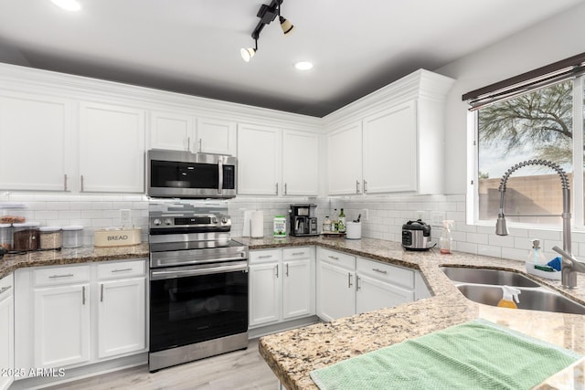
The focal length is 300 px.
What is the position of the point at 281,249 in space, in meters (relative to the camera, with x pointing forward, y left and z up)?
(2.92, 0.10, -0.53)

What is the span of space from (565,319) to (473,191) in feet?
5.11

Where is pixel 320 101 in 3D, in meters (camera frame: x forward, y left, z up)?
(3.54, -0.33, 1.09)

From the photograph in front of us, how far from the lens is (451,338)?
2.78 ft

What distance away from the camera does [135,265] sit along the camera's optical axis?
2.33 metres

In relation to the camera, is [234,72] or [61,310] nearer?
[61,310]

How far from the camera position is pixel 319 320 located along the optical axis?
10.3ft

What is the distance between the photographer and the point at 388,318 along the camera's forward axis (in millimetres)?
1020

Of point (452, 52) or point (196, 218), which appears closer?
point (452, 52)

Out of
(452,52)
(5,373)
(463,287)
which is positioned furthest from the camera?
(452,52)

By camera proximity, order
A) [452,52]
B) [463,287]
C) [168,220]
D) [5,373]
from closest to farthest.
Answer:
[463,287]
[5,373]
[452,52]
[168,220]

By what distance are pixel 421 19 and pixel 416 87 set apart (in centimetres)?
55

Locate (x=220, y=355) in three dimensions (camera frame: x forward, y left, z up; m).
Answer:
(2.53, 0.60, -1.34)

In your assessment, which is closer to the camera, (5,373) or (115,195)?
(5,373)

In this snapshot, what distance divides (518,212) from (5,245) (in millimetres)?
3813

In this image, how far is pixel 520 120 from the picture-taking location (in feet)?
7.14

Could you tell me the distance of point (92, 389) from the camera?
2.11m

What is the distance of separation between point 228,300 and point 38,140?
6.40 feet

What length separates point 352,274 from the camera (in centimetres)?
259

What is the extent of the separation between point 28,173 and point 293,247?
2.24m

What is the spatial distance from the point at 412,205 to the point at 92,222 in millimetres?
2936

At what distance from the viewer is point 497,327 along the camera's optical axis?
3.04 feet

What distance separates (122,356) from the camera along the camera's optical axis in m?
2.32
